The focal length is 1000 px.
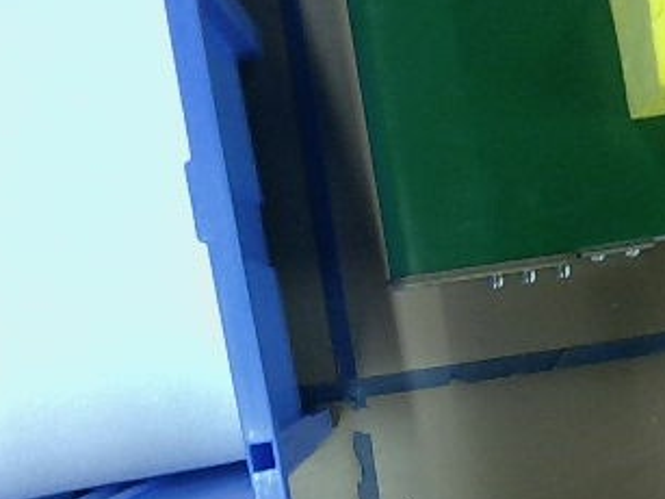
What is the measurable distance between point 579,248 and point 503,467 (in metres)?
0.126

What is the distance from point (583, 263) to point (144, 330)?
8.28 inches

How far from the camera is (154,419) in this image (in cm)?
47.2

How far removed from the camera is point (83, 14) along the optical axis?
1.620 feet

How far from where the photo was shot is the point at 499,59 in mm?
422

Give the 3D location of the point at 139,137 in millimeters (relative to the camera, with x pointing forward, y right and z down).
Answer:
(484, -88, -51)

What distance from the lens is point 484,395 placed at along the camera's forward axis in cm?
47.9

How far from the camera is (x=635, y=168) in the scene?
410mm

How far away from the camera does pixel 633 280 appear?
47.2cm

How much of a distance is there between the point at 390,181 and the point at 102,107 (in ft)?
0.490

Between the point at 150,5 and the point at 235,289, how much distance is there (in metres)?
0.181

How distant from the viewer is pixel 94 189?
485 millimetres

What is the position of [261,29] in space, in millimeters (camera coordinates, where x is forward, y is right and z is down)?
(508, -34, -107)

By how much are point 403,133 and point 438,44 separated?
4.0 cm

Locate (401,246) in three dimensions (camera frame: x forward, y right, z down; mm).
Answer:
(421, 29, -1)

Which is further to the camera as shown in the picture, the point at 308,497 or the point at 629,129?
the point at 308,497

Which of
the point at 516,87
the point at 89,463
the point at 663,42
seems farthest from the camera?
the point at 89,463

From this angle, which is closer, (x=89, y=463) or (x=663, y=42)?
(x=663, y=42)

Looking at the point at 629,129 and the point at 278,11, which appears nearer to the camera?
the point at 629,129

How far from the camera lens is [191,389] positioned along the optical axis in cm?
47.0

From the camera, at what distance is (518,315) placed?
479 millimetres

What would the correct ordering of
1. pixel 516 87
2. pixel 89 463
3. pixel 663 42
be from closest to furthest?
pixel 663 42, pixel 516 87, pixel 89 463
